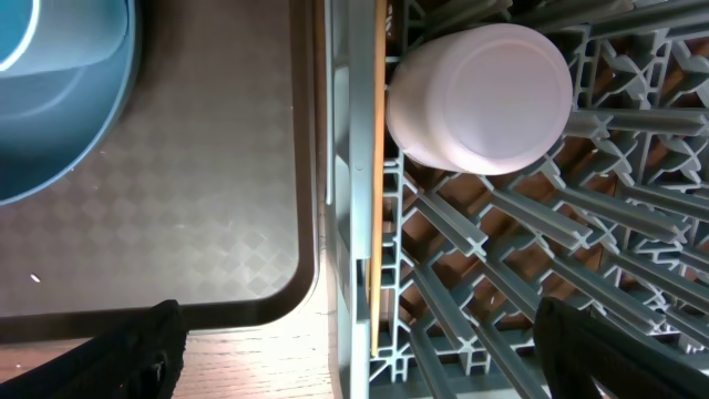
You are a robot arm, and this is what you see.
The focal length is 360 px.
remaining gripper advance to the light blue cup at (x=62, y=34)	0.082 m
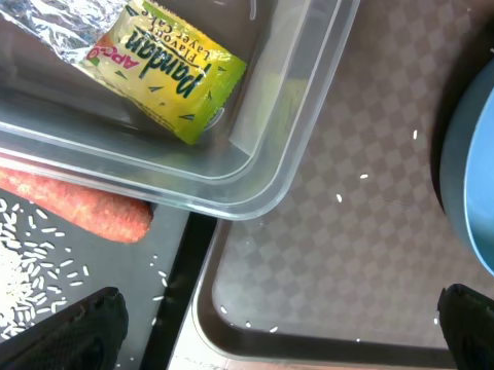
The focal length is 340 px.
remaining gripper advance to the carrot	0.077 m
